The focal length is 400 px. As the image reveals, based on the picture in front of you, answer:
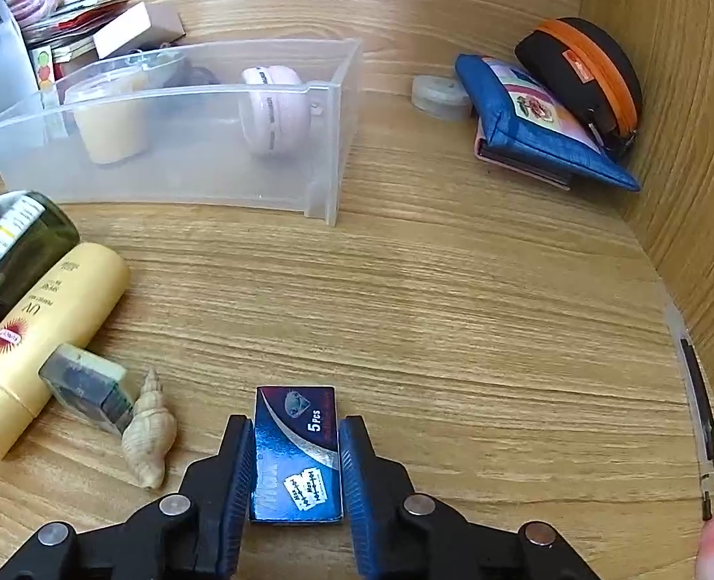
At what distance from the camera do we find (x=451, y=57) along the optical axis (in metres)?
0.376

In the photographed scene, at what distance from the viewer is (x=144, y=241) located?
0.196 m

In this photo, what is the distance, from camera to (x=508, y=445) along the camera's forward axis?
131mm

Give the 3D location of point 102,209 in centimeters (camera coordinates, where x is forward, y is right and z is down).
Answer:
(21.8, -16.0, -5.7)

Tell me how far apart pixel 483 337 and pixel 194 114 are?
0.172 m

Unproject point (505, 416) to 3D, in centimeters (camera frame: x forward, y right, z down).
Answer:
(14.0, 5.8, 4.6)

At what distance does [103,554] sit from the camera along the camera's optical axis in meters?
0.052

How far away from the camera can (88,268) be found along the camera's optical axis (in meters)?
0.141

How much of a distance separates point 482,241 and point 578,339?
77 millimetres

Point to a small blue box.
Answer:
(297, 455)

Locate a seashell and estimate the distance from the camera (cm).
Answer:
(149, 435), 10.5 cm

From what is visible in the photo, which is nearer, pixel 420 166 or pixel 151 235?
pixel 151 235

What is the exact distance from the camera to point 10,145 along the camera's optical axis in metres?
0.182

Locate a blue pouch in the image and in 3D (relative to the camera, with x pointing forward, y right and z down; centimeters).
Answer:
(539, 120), at (24.3, 13.1, -11.9)

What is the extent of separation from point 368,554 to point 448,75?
1.458 feet

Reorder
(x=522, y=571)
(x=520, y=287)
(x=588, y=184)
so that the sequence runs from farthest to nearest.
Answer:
1. (x=588, y=184)
2. (x=520, y=287)
3. (x=522, y=571)

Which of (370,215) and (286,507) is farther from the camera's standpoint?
(370,215)

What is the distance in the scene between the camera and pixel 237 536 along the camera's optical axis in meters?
0.070

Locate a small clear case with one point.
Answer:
[87, 383]

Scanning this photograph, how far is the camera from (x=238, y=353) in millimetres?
149

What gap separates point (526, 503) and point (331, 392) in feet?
0.258
